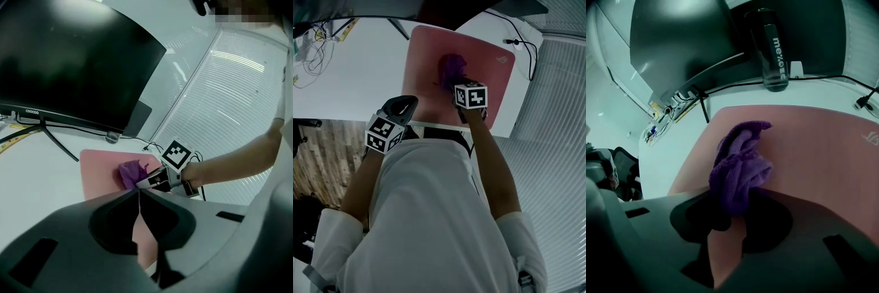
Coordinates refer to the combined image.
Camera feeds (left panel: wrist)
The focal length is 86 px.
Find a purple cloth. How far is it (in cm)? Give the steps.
Position in the image: (130, 172)
Endpoints: (121, 178), (147, 169)
Size in the image = √((147 − 121)² + (178 − 169)²) = 28 px
Physical size ≈ 8.9 cm
Depth = focal length × physical size / size in the image = 86 × 8.9 / 28 = 27.3 cm
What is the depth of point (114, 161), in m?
0.345
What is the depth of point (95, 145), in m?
0.358
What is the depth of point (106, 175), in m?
0.269
